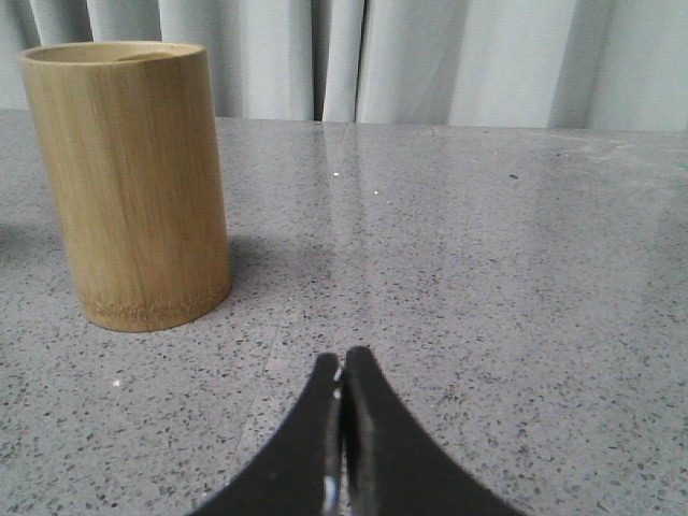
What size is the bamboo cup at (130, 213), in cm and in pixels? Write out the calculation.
Actual size ≈ 14.8 cm
Endpoints: (111, 42), (143, 330)
Size in the image = √((143 - 111)² + (330 - 42)²) = 290 px
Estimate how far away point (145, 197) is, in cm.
23.2
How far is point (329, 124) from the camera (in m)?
0.651
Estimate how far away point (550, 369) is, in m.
0.244
